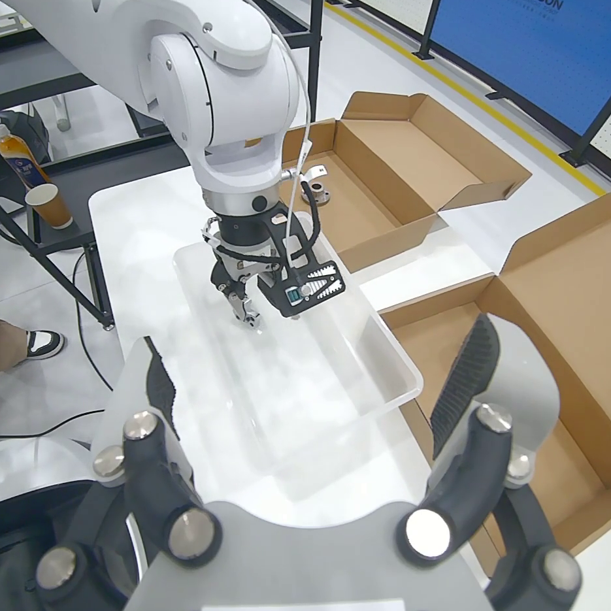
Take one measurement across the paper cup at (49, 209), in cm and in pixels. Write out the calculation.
Real span ≈ 11.2 cm
Opposite edges: (37, 186), (60, 228)
Span in the image = sqrt((60 - 37)^2 + (228 - 186)^2) = 48 px
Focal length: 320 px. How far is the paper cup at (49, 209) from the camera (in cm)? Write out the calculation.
Depth = focal length * real span / span in the image = 320 * 11.2 / 48 = 74.7 cm
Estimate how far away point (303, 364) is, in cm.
43.3
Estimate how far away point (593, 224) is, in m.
0.442
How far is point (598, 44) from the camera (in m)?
1.380
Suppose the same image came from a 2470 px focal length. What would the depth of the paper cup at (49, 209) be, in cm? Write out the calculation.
Depth = focal length * real span / span in the image = 2470 * 11.2 / 48 = 576.3 cm
